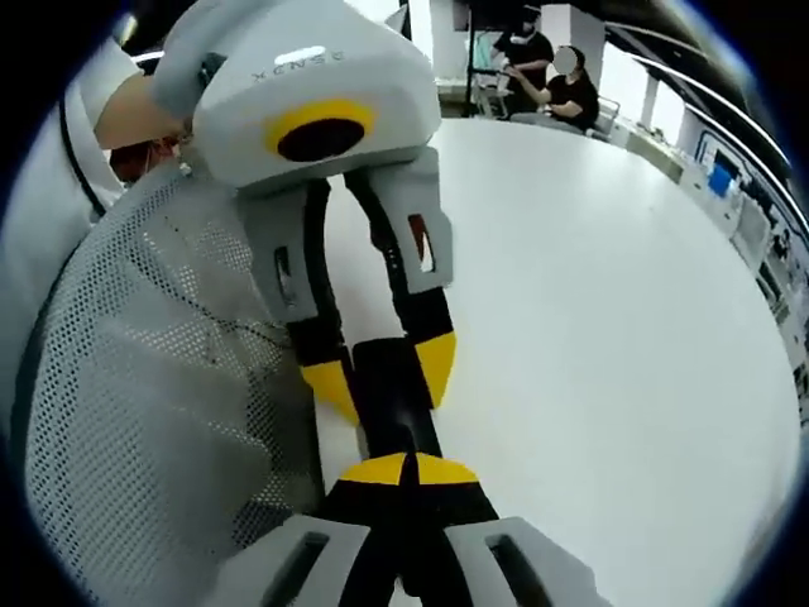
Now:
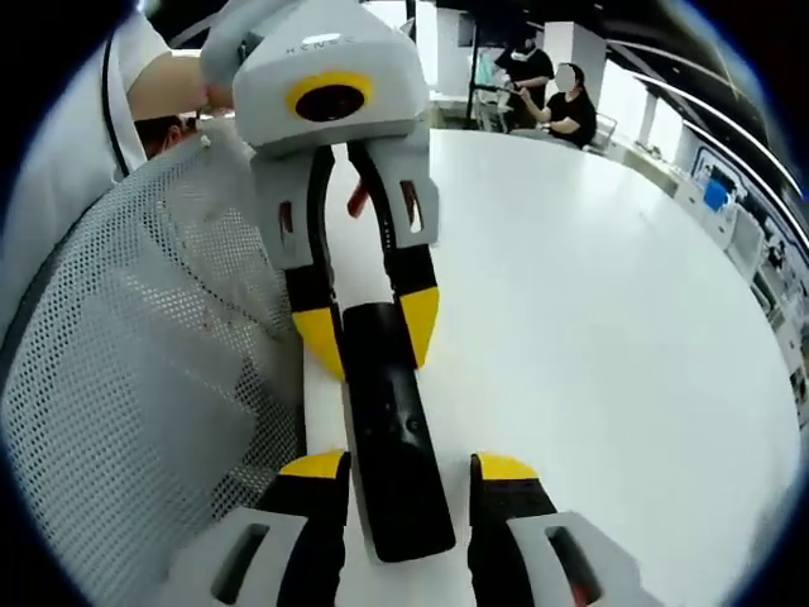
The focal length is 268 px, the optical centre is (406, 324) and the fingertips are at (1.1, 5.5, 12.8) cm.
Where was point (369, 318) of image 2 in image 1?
[381, 360]
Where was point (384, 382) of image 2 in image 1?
[401, 427]
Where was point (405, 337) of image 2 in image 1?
[420, 381]
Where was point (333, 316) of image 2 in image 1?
[343, 366]
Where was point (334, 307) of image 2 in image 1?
[343, 354]
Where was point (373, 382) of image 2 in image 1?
[390, 427]
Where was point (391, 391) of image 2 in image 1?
[409, 436]
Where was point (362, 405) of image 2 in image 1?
[379, 453]
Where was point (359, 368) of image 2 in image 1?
[374, 412]
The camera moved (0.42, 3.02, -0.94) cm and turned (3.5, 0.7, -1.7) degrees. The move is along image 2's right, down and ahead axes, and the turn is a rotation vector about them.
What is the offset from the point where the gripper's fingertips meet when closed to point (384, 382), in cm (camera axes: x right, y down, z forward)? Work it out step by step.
Same point in image 1: (401, 427)
Lens distortion: small
With the camera's turn undone = (401, 427) rotated by (-3.5, -0.7, 1.7) degrees = (394, 446)
Parallax in y = 446 − 382 = 64 px
Pixels from centre = 446 − 324 = 122 px
Depth = (focal length × move down − pixels from centre × move ahead) / parallax = (268 × 3.02 − 122 × (-0.94)) / 64 = (809.36 − (-114.68)) / 64 = 924.04 / 64 = 14.4 cm
Right of the camera = (x − centre x) × depth / focal length = (384 − 406) × 14.4 / 268 = -1.2 cm
Down from the camera = (y − centre y) × depth / focal length = (382 − 324) × 14.4 / 268 = 3.1 cm
Offset = (right, down, depth) − fingertips = (-1.2, 3.1, 14.4) − (1.1, 5.5, 12.8) = (-2.3, -2.4, 1.6) cm
Would closing now pinch that exact spot? no
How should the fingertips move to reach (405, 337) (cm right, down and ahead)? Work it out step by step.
Same point in image 1: (420, 381)
Lens distortion: small
With the camera's turn undone = (420, 381) rotated by (-3.5, -0.7, 1.7) degrees = (415, 399)
Parallax in y = 399 − 337 = 62 px
Pixels from centre = 399 − 324 = 75 px
Depth = (focal length × move down − pixels from centre × move ahead) / parallax = (268 × 3.02 − 75 × (-0.94)) / 62 = (809.36 − (-70.5)) / 62 = 879.86 / 62 = 14.2 cm
Right of the camera = (x − centre x) × depth / focal length = (405 − 406) × 14.2 / 268 = -0.1 cm
Down from the camera = (y − centre y) × depth / focal length = (337 − 324) × 14.2 / 268 = 0.7 cm
Offset = (right, down, depth) − fingertips = (-0.1, 0.7, 14.2) − (1.1, 5.5, 12.8) = (-1.2, -4.8, 1.4) cm
Would closing now pinch that exact spot? no
